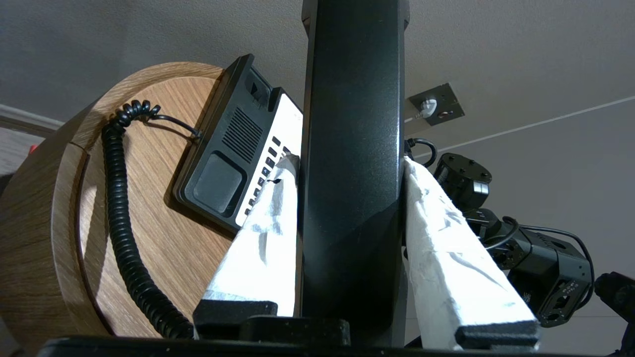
Is the surface at (65, 309) more in the foreground than the surface at (0, 174)? Write 1 for yes and 0 for no.
Answer: 1
Give me the depth of the surface at (341, 265). Roughly is fine.
Answer: 10 centimeters
Give me the depth of the surface at (320, 187). Roughly is fine.
Answer: 10 centimeters
farther from camera: the surface at (87, 83) or the surface at (251, 81)?
Answer: The surface at (87, 83)
For this image, determine the depth of the surface at (55, 220). Roughly is fine.
Answer: 24 centimeters
I need the actual distance from the surface at (87, 83) to the surface at (251, 81), not the on-screen one. Roughly is fine.
Answer: 33 centimeters
